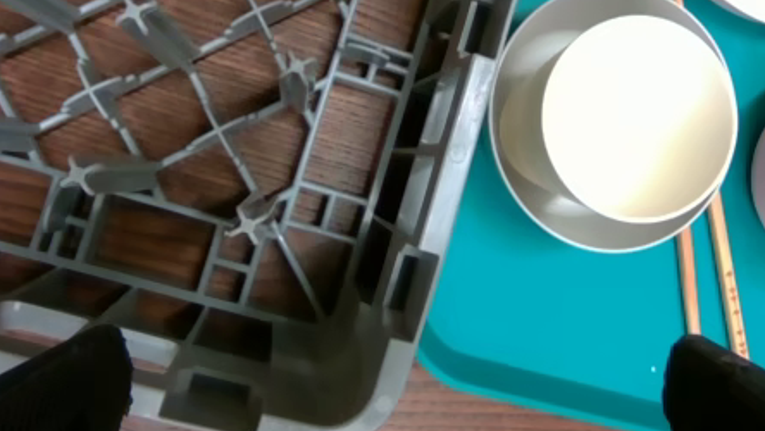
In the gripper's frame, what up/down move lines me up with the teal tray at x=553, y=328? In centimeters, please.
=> Go 14 cm down.
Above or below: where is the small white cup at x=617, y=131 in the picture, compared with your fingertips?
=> The small white cup at x=617, y=131 appears above the fingertips in the picture.
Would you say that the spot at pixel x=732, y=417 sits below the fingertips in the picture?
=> Yes.
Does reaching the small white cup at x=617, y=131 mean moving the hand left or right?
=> From what I can see, right.
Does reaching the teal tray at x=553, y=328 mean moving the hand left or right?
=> From what I can see, right.
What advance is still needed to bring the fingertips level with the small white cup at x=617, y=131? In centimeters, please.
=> The small white cup at x=617, y=131 is 12 cm ahead.
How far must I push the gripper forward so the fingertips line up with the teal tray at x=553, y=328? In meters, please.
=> Estimated 0.15 m.
